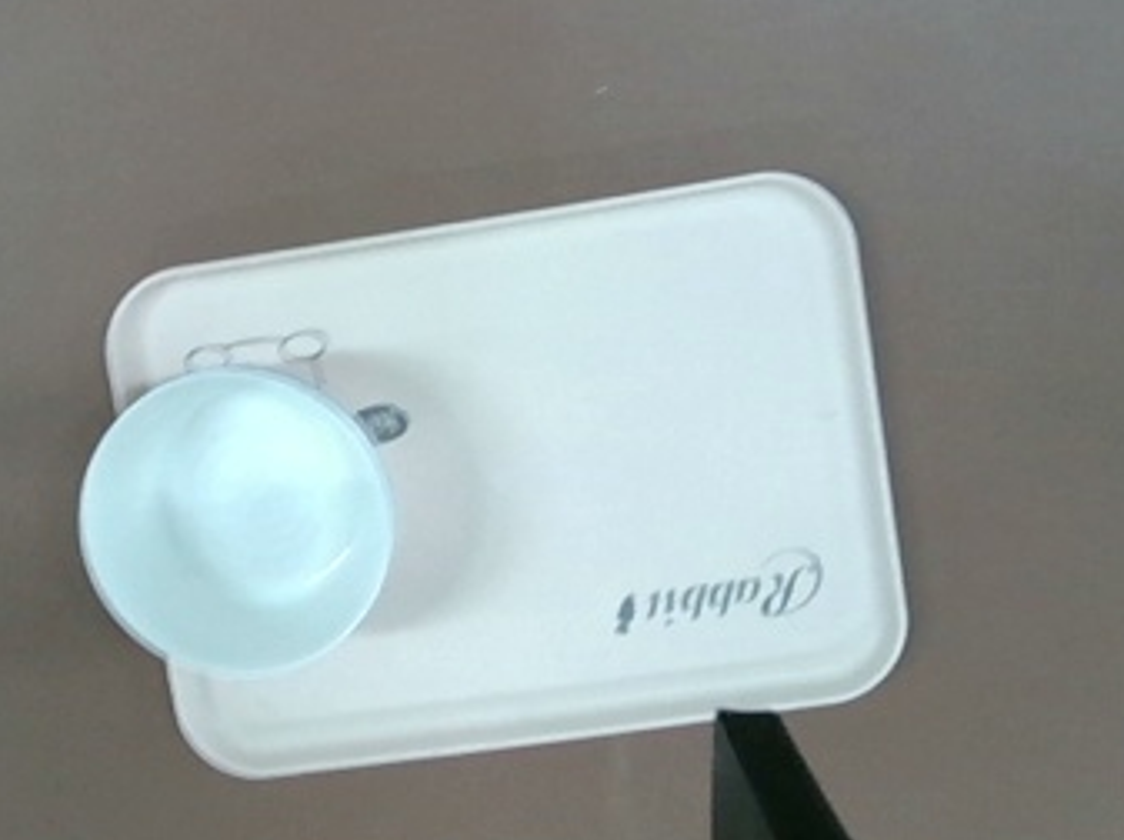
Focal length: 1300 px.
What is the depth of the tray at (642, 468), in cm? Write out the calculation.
Physical size ~ 22.0 cm
Opposite edges: (469, 224), (551, 738)
Size in the image = sqrt((551 - 469)**2 + (738 - 224)**2) = 520 px
Distance from the camera = focal length * physical size / size in the image = 1300 * 22.0 / 520 = 55.0 cm
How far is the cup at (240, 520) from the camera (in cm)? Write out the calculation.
Physical size ~ 12.0 cm
Opposite edges: (80, 504), (392, 537)
Size in the image = sqrt((392 - 80)**2 + (537 - 504)**2) = 314 px
Distance from the camera = focal length * physical size / size in the image = 1300 * 12.0 / 314 = 49.7 cm
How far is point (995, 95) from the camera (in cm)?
50.9
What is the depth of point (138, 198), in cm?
53.8
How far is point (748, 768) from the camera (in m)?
0.134
